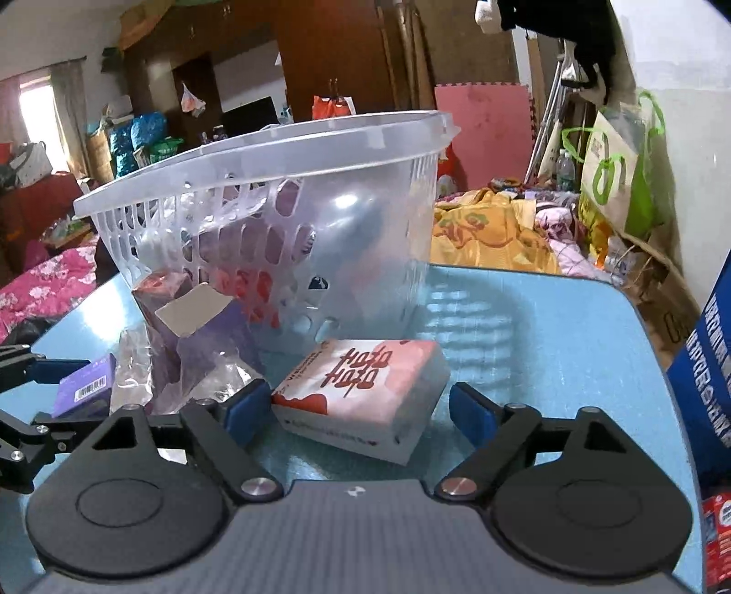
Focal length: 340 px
Estimate depth: the surface at (123, 185). Reply in plain English.
Answer:
It's roughly 158 millimetres from the lens.
Estimate depth: the surface at (630, 364). Reply in plain English.
Answer:
It's roughly 162 millimetres from the lens.
Estimate depth: the surface at (580, 104). Reply in plain English.
Answer:
It's roughly 1050 millimetres from the lens.
